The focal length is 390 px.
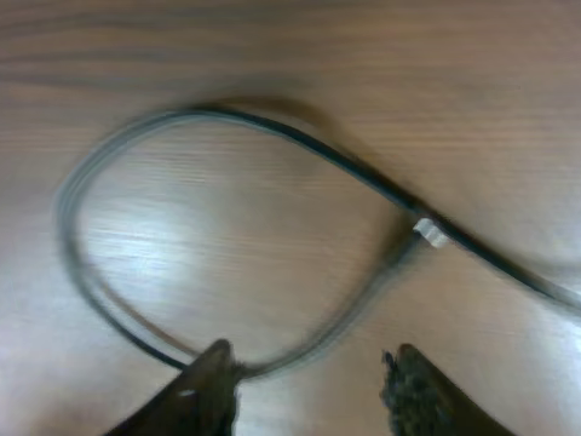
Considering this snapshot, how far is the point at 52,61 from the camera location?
168 mm

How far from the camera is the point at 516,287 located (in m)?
0.136

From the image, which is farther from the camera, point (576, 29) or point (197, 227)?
point (197, 227)

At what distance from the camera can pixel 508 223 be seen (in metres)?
0.127

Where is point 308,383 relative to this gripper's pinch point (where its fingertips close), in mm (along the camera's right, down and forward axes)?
(3, 48, 102)

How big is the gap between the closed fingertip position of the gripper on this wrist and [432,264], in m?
0.071

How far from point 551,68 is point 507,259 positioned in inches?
2.50

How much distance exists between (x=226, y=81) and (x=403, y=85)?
6.3 cm

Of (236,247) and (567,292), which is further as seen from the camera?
(236,247)

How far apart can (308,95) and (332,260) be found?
0.066 m

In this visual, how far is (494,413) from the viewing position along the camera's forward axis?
6.44 inches

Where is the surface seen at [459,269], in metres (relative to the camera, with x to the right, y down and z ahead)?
(0.062, 0.019, 0.141)

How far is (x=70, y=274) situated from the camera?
0.227m

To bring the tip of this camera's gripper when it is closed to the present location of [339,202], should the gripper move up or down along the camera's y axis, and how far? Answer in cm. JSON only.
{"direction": "up", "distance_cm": 4.0}

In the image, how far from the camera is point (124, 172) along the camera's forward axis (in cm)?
18.0

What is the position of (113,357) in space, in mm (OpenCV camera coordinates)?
(-109, 86, 250)

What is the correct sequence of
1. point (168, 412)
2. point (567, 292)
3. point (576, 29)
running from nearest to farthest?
1. point (168, 412)
2. point (576, 29)
3. point (567, 292)

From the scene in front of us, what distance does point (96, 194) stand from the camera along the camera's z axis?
0.632 ft

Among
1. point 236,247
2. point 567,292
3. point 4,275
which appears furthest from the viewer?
point 4,275

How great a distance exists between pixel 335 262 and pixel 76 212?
13.4 cm

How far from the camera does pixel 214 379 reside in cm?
7.8

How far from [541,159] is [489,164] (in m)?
0.015

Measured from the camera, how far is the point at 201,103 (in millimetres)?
151

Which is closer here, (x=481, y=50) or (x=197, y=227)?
(x=481, y=50)

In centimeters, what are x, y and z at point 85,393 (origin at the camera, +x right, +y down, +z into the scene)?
(-14.2, 12.1, 28.1)

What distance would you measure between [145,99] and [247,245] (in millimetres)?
71

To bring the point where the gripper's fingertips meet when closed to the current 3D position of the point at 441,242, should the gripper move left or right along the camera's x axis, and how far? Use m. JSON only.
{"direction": "right", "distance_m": 0.048}
